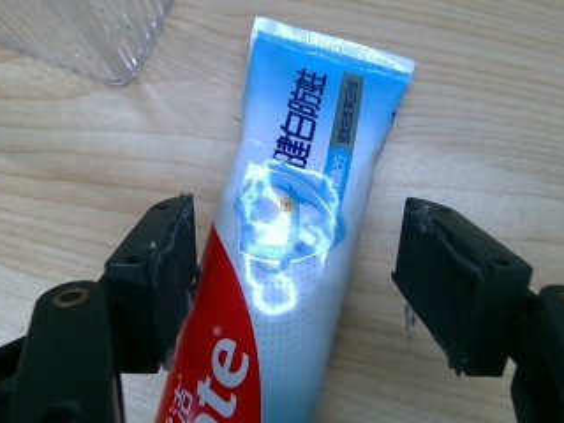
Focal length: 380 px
Input: Depth estimate for the spot at (175,44), please. Measure in centimetres.
Output: 14.5
Input: Depth estimate for the tube @ (293,256), please. Measure in centimetres.
Output: 10.7
Input: Depth estimate for the box @ (71,29), please. Measure in centimetres.
Output: 10.5
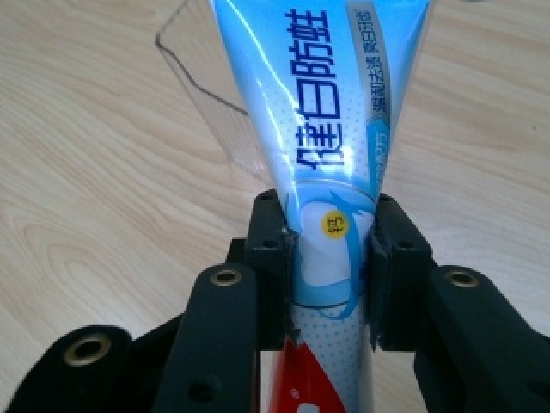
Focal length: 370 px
Input: Depth estimate for the spot at (408,312), please. Measure in centimetres.
Output: 7.6
Input: Depth estimate for the spot at (100,95), please. Measure in centimetres.
Output: 33.4
Input: Depth estimate for the spot at (150,260), please. Measure in centimetres.
Output: 25.4
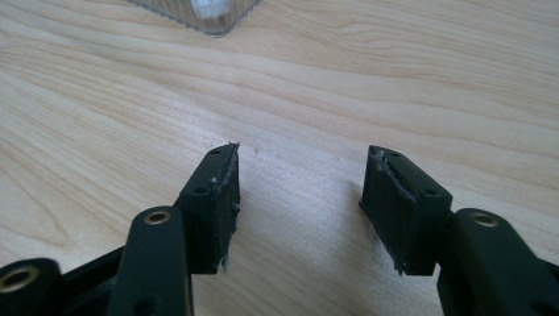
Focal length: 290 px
Input: Depth estimate for the spot at (509,30), please. Measure in centimetres.
Output: 15.7
Input: Depth estimate for the spot at (373,283), please. Measure in centimetres.
Output: 9.6
Input: Depth estimate for the spot at (500,112), please. Measure in centimetres.
Output: 13.0
